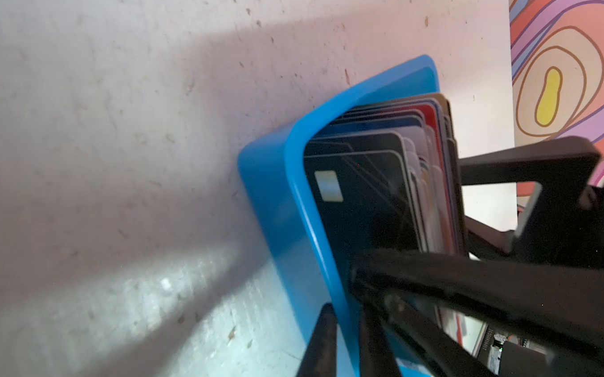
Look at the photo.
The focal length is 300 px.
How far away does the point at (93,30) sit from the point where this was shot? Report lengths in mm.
78 mm
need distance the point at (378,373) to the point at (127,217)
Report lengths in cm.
7.3 cm
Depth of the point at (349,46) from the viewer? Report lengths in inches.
5.6 in
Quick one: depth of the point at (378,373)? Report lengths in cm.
6.9 cm
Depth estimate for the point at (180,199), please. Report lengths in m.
0.097 m
